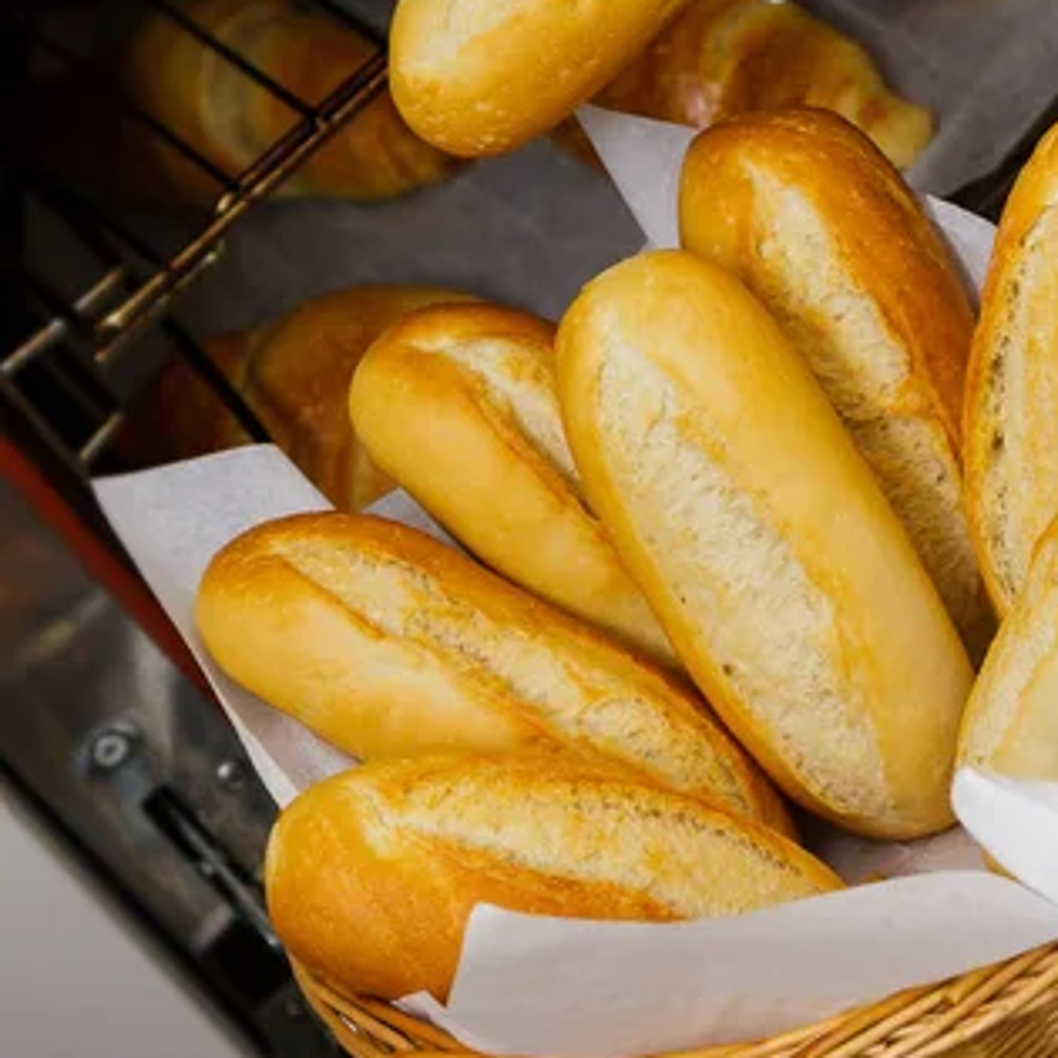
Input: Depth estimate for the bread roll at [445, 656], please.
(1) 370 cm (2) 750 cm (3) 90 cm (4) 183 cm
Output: 3
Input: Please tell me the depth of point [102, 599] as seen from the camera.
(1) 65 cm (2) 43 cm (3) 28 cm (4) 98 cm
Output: 4
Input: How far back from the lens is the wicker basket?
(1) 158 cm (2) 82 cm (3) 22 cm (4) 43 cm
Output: 2
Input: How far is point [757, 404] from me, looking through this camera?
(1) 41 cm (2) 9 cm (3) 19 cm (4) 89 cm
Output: 4
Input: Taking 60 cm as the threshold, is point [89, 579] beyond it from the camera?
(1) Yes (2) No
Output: 1
